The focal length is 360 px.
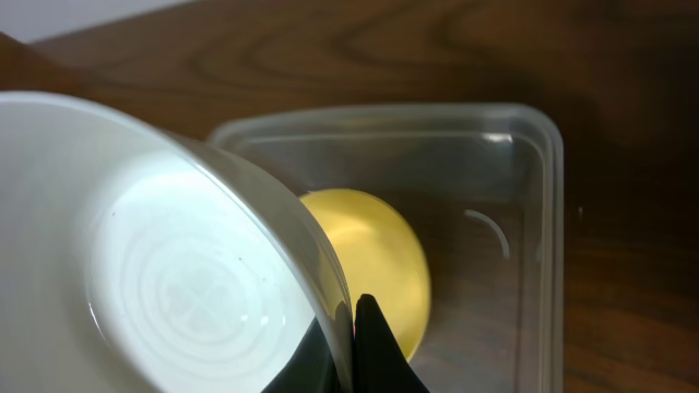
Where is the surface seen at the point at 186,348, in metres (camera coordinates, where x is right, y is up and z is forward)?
(-0.057, -0.054, 0.124)

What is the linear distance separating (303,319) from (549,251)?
0.536ft

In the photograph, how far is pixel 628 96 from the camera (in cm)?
21.1

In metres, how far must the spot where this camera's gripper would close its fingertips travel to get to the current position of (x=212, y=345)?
0.06

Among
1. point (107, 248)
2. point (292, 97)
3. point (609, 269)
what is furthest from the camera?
point (292, 97)

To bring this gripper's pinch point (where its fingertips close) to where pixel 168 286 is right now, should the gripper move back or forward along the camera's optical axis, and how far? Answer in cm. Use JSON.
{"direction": "forward", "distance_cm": 2.7}

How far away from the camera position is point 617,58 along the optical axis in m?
0.22

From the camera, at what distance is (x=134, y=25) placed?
1.611 ft

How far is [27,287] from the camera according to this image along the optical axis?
0.12m

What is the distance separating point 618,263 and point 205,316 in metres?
0.21

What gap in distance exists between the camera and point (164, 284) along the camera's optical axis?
122mm

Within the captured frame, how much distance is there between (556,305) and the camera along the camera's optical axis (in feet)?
0.65

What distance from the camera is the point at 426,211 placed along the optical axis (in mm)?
243

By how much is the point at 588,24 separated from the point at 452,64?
8.8 centimetres

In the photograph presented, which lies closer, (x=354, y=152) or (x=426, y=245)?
(x=426, y=245)

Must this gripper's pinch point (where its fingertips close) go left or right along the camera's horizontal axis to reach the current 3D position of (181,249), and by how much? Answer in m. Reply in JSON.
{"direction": "left", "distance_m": 0.054}

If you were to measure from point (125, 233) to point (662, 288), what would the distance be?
24.8 centimetres

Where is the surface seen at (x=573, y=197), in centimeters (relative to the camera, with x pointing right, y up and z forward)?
(13.5, -0.1, 20.8)

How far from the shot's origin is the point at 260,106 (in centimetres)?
33.9

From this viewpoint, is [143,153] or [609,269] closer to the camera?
[143,153]

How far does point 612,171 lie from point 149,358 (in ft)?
0.82

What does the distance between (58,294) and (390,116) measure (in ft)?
0.74

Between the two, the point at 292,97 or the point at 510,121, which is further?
the point at 292,97

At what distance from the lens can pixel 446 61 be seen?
26.9 cm

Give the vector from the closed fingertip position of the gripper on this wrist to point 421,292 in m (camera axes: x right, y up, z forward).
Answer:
(0.040, -0.016, 0.092)

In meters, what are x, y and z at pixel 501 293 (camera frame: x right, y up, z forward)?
(0.092, -0.058, 0.210)

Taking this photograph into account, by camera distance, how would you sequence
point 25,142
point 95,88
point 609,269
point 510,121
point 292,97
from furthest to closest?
1. point 95,88
2. point 292,97
3. point 510,121
4. point 609,269
5. point 25,142
